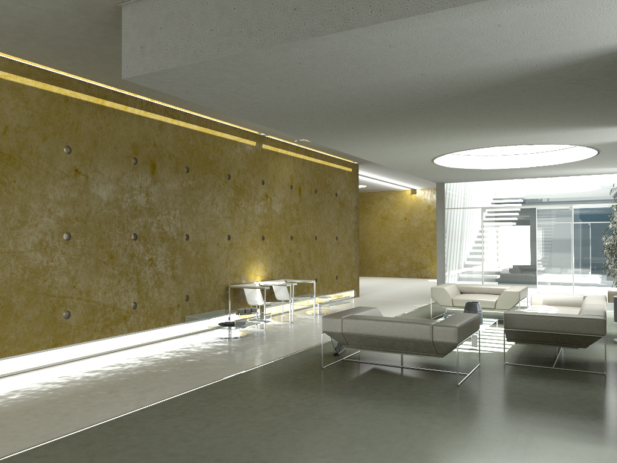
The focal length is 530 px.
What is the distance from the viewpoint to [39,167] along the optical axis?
231 inches

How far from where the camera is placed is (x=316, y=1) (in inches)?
135

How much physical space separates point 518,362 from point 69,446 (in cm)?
474

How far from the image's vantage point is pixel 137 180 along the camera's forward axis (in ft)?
23.2

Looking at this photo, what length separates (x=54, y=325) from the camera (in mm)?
5994

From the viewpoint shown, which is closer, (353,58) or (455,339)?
(353,58)

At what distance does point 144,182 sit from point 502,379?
501 cm

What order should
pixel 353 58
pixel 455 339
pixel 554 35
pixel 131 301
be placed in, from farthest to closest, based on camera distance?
pixel 131 301 > pixel 455 339 > pixel 353 58 > pixel 554 35

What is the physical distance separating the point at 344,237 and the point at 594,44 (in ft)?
30.3

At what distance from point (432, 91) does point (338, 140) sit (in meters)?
2.37

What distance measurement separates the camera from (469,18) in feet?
10.3

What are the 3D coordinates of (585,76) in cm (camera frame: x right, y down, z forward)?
(221, -124, 427)

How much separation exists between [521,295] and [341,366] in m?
4.30

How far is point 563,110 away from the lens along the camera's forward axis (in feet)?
17.7

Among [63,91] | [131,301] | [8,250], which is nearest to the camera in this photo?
[8,250]

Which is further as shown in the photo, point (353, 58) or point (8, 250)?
point (8, 250)

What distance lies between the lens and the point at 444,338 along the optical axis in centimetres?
516

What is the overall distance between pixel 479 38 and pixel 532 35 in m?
0.33

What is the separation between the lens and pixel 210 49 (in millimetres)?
3858

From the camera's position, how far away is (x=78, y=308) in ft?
20.6

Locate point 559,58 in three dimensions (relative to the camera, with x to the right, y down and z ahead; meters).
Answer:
(1.80, -1.25, 3.84)

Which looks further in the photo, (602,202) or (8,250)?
(602,202)

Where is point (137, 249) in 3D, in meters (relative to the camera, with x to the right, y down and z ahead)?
(-2.26, 0.24, 7.07)
